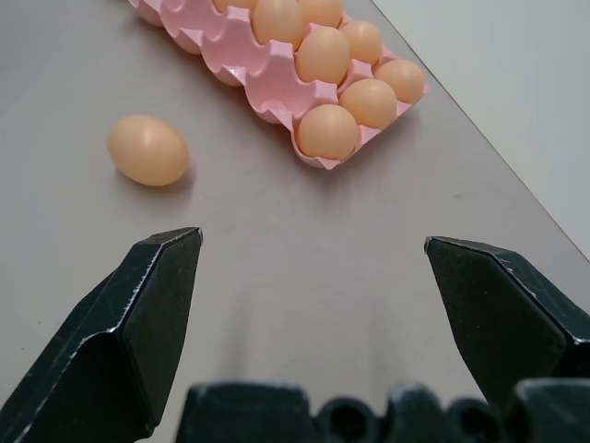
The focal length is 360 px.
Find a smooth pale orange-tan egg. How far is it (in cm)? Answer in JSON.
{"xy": [328, 129], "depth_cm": 23.1}
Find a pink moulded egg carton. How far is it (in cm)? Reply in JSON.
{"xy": [263, 68], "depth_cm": 25.6}
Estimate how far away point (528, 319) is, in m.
0.063
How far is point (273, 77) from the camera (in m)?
0.257
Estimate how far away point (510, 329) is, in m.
0.068
